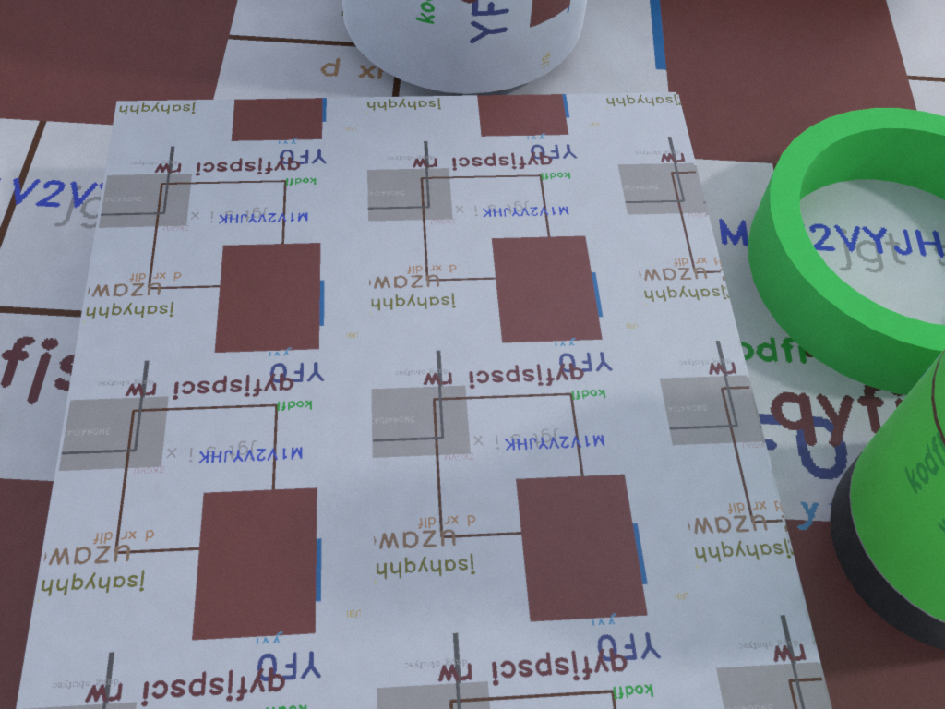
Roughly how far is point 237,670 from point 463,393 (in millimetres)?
83

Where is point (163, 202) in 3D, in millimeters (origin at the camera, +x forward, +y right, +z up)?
(280, -86, 42)

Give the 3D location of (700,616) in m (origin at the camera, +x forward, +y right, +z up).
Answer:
(0.224, 0.051, -0.058)

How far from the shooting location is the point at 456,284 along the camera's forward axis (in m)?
0.270

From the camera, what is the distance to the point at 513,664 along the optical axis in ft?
0.710

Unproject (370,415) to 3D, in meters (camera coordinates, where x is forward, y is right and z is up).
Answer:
(0.247, -0.025, -0.015)

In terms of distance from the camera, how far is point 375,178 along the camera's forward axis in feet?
0.946

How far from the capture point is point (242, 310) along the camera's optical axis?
0.262 metres

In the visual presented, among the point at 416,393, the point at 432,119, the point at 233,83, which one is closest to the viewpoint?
the point at 416,393

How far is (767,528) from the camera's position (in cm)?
23.6

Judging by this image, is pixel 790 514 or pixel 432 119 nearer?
pixel 790 514

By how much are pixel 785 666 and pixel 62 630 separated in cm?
15.6

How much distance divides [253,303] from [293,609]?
0.273 ft

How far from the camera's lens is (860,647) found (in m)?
0.255

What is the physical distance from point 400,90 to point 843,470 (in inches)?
7.60

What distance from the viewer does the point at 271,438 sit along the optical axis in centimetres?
24.3

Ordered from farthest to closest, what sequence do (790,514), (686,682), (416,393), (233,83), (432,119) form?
(233,83), (432,119), (790,514), (416,393), (686,682)

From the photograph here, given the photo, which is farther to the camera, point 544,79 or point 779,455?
point 544,79

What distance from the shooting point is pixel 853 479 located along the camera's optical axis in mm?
262

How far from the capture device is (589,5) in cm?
38.3

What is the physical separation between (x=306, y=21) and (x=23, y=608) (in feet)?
0.743

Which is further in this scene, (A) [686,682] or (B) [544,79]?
(B) [544,79]

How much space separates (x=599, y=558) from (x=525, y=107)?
144 millimetres
